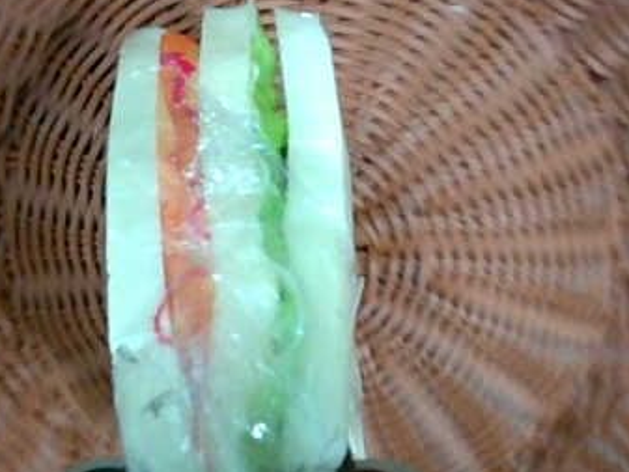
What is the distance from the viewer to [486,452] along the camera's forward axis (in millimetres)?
259

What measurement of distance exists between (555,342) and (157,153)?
165 millimetres

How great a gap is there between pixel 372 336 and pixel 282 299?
0.128 metres

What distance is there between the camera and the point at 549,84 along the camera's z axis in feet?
0.762

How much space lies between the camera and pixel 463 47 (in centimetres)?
23.0

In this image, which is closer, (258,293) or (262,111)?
(258,293)

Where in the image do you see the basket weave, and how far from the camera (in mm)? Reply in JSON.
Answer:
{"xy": [547, 204], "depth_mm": 239}

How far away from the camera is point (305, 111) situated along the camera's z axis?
0.488ft

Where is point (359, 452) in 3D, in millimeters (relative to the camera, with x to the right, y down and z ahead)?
(8, 39, 133)

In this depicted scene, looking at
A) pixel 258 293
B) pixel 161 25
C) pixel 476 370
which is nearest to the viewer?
pixel 258 293

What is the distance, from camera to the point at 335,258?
135 millimetres

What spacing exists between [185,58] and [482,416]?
16.7cm

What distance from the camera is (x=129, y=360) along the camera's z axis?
0.125 meters

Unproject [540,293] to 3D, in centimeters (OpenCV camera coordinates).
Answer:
(7.6, 1.9, 24.6)

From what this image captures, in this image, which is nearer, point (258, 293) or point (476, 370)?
point (258, 293)

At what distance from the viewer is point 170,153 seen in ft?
0.463

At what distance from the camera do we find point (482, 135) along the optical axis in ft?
0.771

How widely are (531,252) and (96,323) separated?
0.151m
